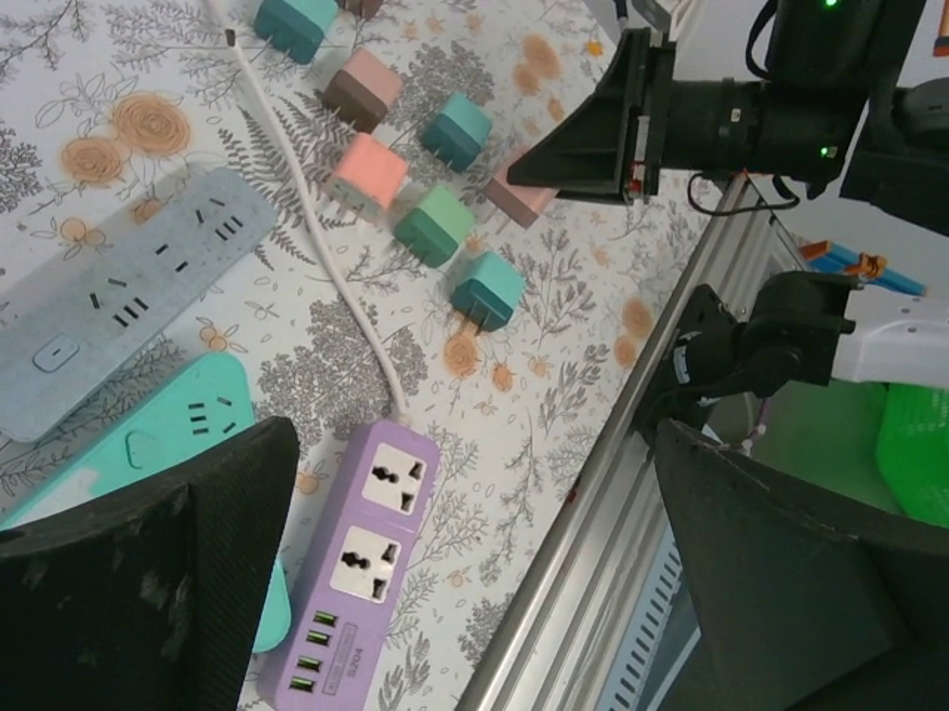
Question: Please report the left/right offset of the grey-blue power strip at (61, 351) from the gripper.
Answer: left 190 millimetres

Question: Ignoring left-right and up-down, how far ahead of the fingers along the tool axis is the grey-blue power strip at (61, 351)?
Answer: around 88 millimetres

